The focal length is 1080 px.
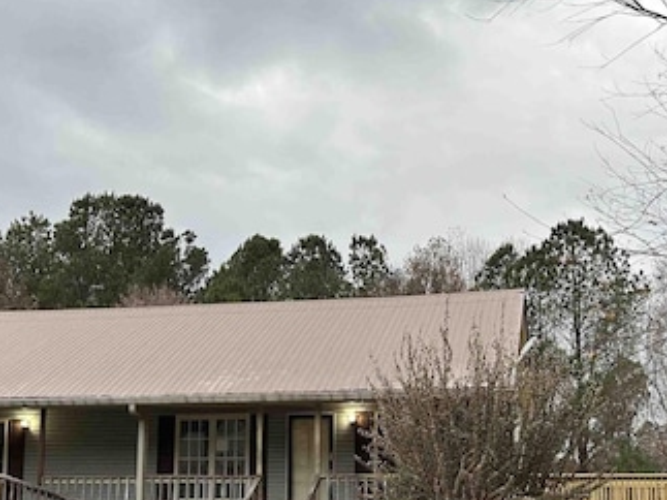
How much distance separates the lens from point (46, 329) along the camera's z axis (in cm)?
2352

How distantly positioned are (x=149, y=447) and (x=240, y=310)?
4.56 m

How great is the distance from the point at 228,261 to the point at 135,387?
22574 mm

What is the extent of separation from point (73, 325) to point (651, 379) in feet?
46.4

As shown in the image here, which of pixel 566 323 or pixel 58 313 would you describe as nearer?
pixel 58 313

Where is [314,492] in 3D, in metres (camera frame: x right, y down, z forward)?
(-0.30, 3.86, 16.92)

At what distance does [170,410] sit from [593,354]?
1159 cm

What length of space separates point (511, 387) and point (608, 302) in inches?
348

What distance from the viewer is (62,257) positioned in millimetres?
41859

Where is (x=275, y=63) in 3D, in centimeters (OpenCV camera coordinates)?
(-93, -298, 1755)

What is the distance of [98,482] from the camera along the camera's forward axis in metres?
18.3

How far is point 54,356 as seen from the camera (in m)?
21.4

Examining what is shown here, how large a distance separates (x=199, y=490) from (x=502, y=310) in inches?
266

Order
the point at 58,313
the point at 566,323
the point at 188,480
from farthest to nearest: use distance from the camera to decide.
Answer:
the point at 566,323 > the point at 58,313 > the point at 188,480

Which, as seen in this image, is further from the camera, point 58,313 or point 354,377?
point 58,313

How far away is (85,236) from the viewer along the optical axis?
42559mm

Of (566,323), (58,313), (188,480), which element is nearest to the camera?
(188,480)

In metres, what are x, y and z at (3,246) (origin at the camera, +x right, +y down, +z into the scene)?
(-12.83, -0.11, 41.76)

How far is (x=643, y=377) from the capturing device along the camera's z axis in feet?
89.4

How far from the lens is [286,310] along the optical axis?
75.8 feet

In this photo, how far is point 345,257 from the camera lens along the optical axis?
136 feet

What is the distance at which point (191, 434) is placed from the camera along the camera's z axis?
19743 millimetres
